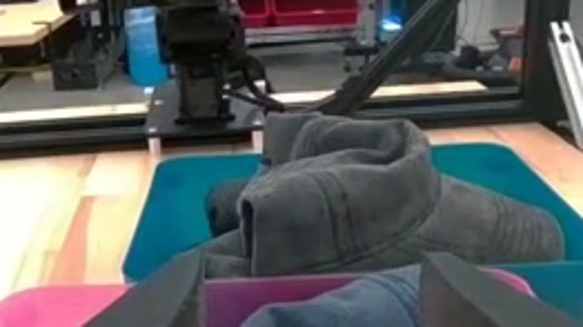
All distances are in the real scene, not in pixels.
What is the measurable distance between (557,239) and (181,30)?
43.6cm

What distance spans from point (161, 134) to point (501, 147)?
37.3 cm

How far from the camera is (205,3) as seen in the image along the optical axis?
0.706 m

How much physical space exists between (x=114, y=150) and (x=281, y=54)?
11.385 ft

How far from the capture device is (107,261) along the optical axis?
21.10 inches

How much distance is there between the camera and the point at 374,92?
2.693 feet

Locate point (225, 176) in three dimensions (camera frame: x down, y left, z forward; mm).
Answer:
(10, 49, 533)

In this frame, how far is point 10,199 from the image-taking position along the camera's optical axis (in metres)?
0.657

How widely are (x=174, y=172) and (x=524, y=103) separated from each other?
479mm

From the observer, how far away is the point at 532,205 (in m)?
0.478

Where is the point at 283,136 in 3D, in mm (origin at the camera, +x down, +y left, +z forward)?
(-19, 6, 511)

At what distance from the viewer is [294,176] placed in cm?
37.3

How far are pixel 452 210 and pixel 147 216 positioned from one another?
0.186 metres

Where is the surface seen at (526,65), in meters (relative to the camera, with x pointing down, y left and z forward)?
(-0.111, -0.264, 0.832)

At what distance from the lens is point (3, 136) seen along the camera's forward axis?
2.612 ft

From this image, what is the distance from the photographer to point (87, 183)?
0.689 metres

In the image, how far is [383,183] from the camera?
388 millimetres

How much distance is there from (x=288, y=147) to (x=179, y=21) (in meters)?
0.277
